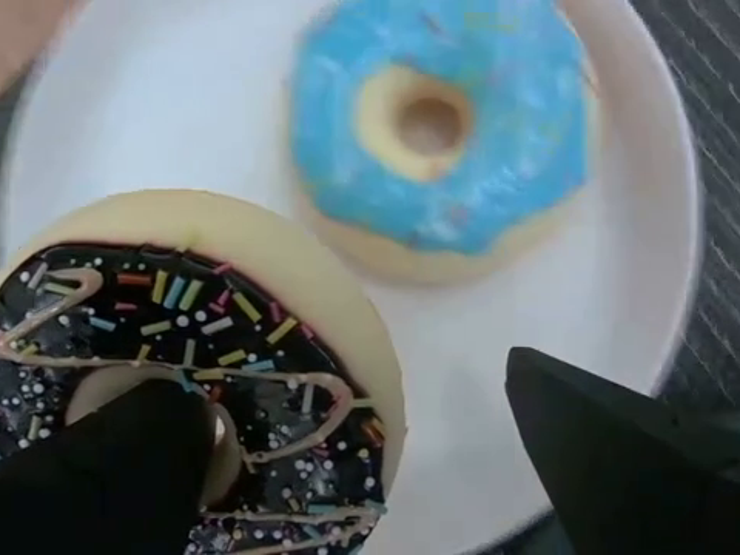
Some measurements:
If a divider is placed between the chocolate donut at 108,307 and the blue donut at 495,47, on which side of it in the image does the blue donut at 495,47 end up, left or right?
Answer:
right
Which way should the camera pan to push the blue donut at 495,47 out of the frame as quickly as possible: right or left?
Answer:
left
Which direction, left or right, in the camera's frame, would you tell someone to slide the gripper so it sits level with the chocolate donut at 108,307 side to side?
Answer:
left
If a robot cleared objects in order of distance from the camera, farthest first, would the chocolate donut at 108,307 be cleared before the blue donut at 495,47?
Answer:
no
